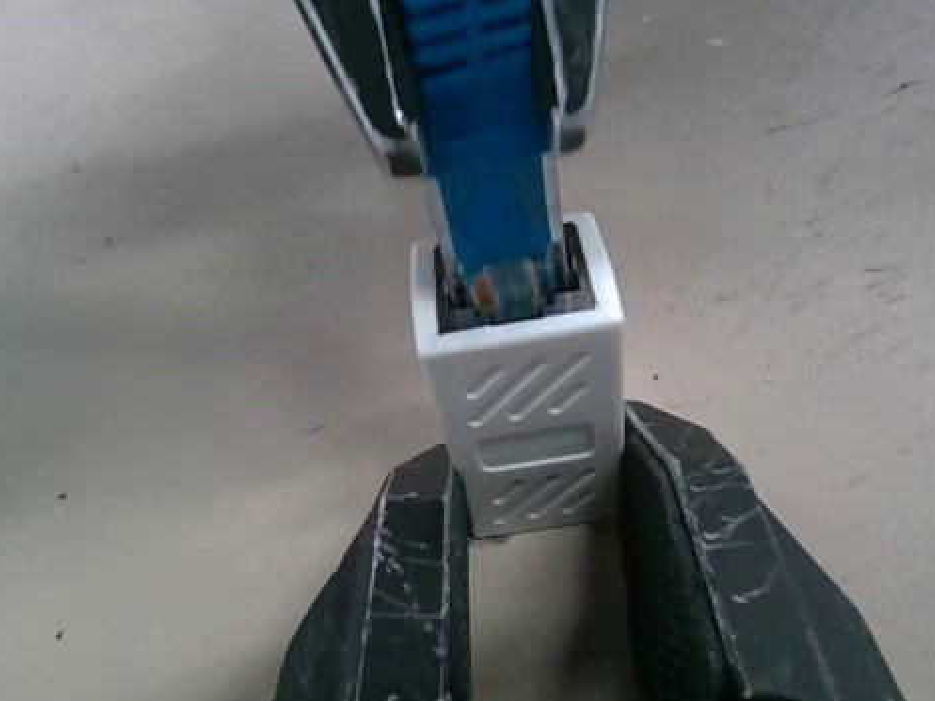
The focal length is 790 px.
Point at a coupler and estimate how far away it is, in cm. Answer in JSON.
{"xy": [516, 383], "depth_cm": 8.1}
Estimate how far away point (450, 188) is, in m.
0.071
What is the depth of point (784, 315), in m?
0.113
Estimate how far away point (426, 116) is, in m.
0.066
